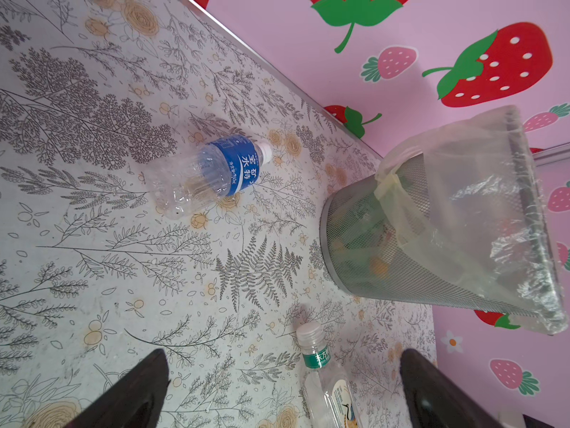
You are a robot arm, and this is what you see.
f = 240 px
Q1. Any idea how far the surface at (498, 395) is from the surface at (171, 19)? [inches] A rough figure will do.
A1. 42 in

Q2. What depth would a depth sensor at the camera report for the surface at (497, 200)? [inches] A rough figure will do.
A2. 9 in

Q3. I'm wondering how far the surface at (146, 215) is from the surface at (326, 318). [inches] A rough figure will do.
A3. 13 in

